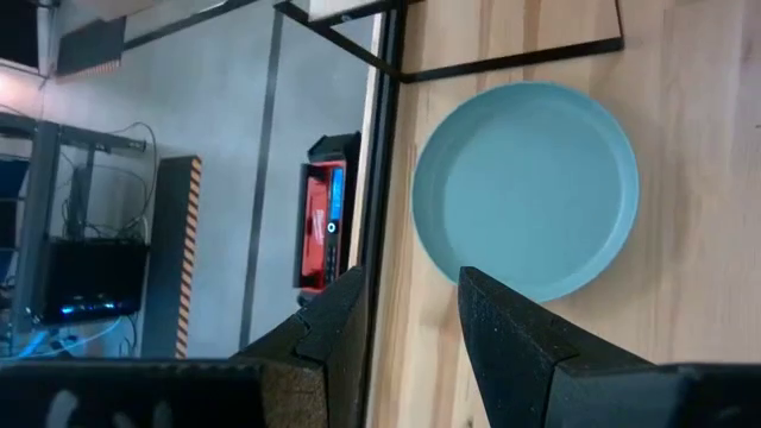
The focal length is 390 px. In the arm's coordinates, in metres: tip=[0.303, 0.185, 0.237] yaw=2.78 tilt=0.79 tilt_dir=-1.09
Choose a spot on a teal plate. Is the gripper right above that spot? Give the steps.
Teal plate: pixel (527, 184)
Going straight down, the gripper lands at: (580, 277)
Offset right in the picture ≈ -0.038 m
Offset up in the picture ≈ 0.079 m
Picture right, in the arm's axes = (cos(yaw), sin(yaw)) = (cos(2.78), sin(2.78)) = (-0.935, 0.354)
Picture up, in the arm's axes = (-sin(yaw), cos(yaw)) = (-0.354, -0.935)
Move = offset right · picture right + offset up · picture up = -0.038 · (-0.935, 0.354) + 0.079 · (-0.354, -0.935) = (0.008, -0.087) m
Target = tip + move = (0.303, 0.185) + (0.008, -0.087) = (0.311, 0.098) m
Distance to move = √(0.008² + (-0.087)²) = 0.087 m
Lined up (within 0.02 m)? 0.087 ≥ 0.02, so no
